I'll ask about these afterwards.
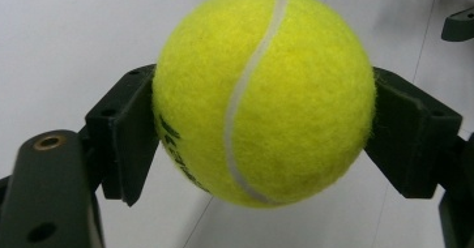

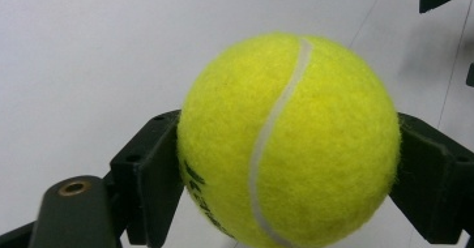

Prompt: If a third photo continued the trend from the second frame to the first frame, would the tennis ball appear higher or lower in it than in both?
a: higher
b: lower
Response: a

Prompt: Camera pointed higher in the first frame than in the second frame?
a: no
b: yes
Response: a

